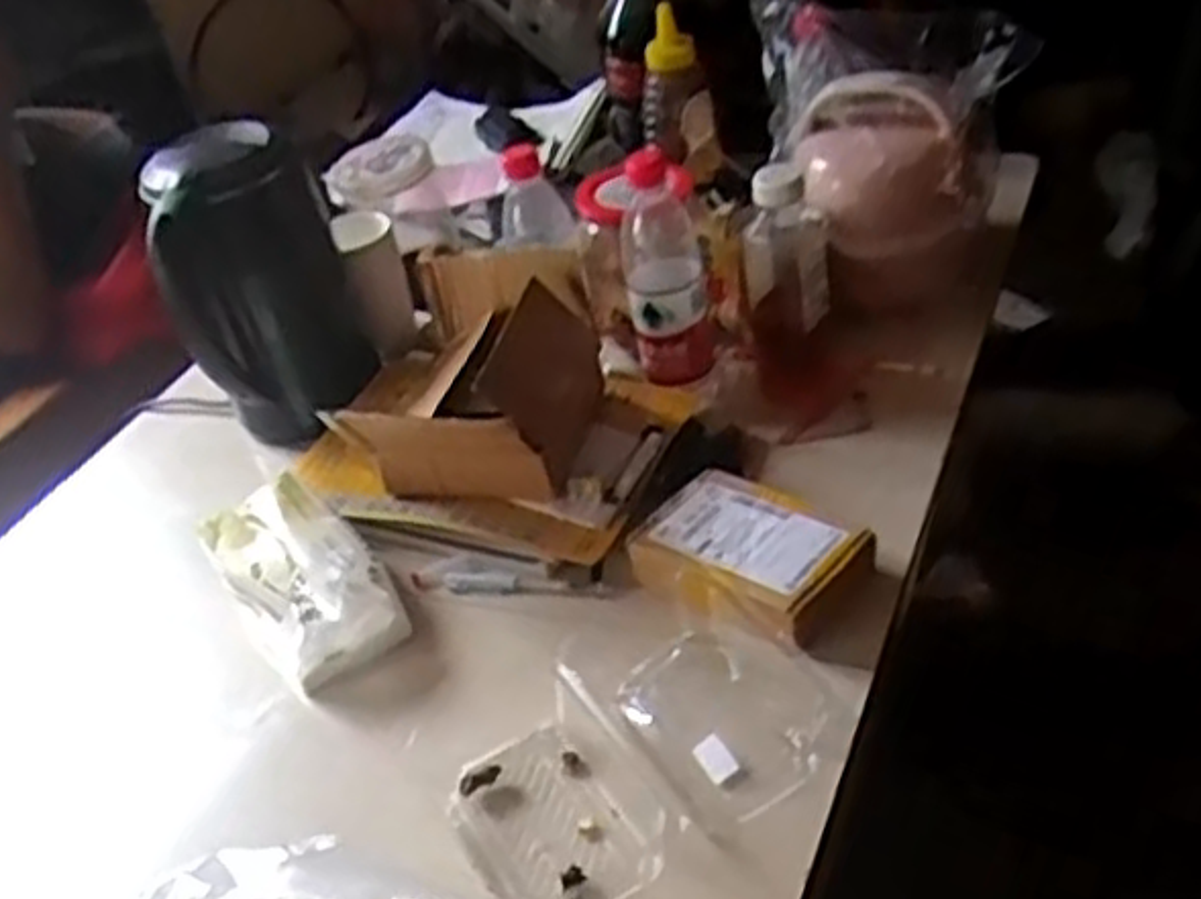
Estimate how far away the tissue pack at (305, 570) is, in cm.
91.3
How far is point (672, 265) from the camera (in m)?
0.974
